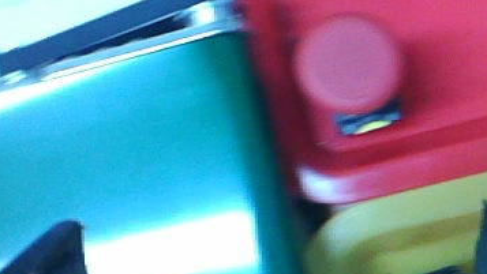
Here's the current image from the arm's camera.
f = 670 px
* **fingertips nearer the red button seen at x=349, y=57 or the yellow tray seen at x=382, y=241:** The red button
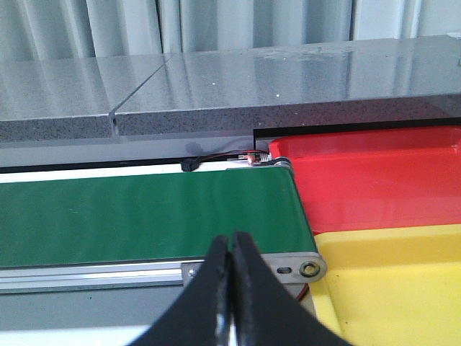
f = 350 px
* **fingertips nearer the red tray seen at x=377, y=178 or the yellow tray seen at x=390, y=290:** The yellow tray
